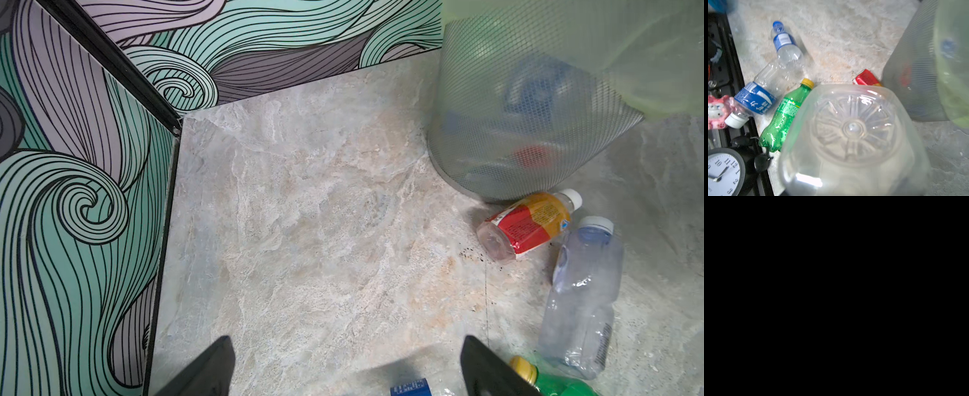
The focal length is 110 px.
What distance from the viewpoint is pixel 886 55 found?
0.36m

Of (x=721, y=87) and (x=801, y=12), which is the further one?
(x=801, y=12)

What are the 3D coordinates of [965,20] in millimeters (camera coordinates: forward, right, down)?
(95, 122, -69)

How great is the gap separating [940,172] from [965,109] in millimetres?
250

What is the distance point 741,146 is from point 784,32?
0.981 ft

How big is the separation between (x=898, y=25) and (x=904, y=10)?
90 mm

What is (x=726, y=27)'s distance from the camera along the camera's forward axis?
1.198 ft

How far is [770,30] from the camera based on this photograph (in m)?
0.37

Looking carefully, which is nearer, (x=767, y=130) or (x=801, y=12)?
(x=767, y=130)

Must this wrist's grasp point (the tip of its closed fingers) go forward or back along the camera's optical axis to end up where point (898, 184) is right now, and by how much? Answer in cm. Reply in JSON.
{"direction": "back", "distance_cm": 3.4}

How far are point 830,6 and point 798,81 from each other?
11.60 inches

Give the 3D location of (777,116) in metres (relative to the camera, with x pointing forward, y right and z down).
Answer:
(0.245, -0.128, 0.036)

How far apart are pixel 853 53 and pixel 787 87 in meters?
0.22

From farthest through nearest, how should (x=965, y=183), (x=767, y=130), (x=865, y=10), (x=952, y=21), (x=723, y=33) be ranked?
(x=865, y=10)
(x=723, y=33)
(x=965, y=183)
(x=767, y=130)
(x=952, y=21)

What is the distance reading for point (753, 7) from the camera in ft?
1.30

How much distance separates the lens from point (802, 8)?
0.40m

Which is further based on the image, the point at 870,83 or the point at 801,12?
the point at 801,12

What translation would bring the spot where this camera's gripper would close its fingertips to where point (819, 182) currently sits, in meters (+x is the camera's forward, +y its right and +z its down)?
(0.009, -0.025, 0.023)

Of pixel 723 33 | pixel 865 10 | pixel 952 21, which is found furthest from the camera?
pixel 865 10

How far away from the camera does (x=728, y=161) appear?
0.23 m

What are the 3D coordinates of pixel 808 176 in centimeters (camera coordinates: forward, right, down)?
(7.2, -1.9, 4.7)

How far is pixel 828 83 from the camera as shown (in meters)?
0.32

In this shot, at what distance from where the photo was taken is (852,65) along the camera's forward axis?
344 millimetres

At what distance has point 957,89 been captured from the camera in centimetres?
11.8

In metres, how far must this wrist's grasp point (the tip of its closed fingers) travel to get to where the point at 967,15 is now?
0.17

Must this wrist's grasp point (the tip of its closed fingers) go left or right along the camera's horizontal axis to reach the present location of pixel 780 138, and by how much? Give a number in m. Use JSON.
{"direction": "left", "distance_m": 0.127}

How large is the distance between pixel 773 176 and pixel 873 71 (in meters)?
0.36
